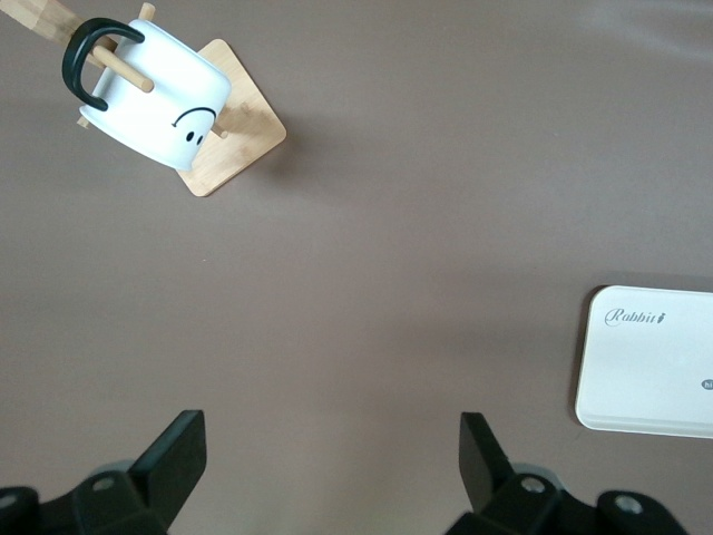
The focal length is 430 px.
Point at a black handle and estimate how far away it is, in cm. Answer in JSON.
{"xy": [95, 28], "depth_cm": 29.1}
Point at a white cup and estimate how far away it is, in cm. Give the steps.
Position in the image: (164, 123)
Opposite edges: (111, 137), (170, 35)
Span in the image = √((170 - 111)² + (137 - 35)²) = 118 px
Actual span ≈ 8.9 cm
Distance from the camera = focal length × actual span / span in the image = 430 × 8.9 / 118 = 32.4 cm
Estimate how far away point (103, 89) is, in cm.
32.6
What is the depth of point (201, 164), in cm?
61.1
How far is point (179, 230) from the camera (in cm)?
62.9
